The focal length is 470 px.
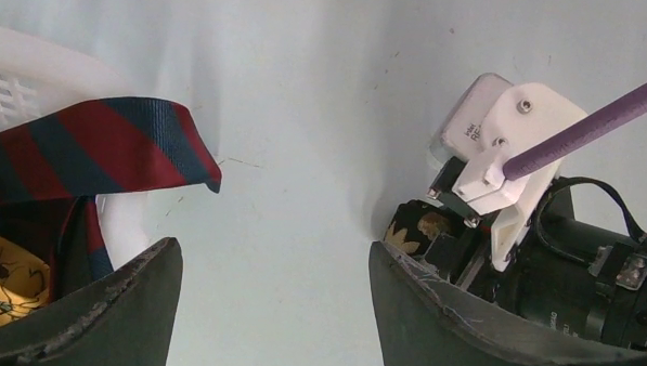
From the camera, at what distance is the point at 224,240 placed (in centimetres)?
29.3

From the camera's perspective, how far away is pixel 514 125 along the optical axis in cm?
19.1

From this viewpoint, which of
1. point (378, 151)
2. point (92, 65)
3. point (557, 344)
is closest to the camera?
point (557, 344)

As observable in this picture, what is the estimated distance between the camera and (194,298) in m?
0.283

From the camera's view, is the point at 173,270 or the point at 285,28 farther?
the point at 285,28

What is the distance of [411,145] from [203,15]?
0.574ft

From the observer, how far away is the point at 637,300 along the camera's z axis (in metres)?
0.206

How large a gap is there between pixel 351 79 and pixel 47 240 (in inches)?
8.77

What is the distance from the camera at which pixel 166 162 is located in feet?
0.588

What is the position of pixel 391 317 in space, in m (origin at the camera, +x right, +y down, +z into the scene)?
(0.017, 0.035, 0.122)

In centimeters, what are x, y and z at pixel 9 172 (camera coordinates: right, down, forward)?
(-14.4, -0.5, 20.0)

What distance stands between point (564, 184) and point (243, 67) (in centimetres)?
19.9

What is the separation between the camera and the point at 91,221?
171 millimetres

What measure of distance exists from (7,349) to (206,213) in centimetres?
23.0

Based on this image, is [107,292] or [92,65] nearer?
[107,292]

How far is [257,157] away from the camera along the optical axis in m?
0.306

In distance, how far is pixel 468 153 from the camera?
191 millimetres

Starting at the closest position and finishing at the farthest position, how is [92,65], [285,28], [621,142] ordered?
[92,65]
[285,28]
[621,142]

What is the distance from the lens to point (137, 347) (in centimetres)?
10.0

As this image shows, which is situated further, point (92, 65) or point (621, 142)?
point (621, 142)

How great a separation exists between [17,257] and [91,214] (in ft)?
0.252

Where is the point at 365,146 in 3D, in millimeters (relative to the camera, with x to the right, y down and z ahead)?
(29, -26, 341)

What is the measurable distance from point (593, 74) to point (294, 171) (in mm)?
308
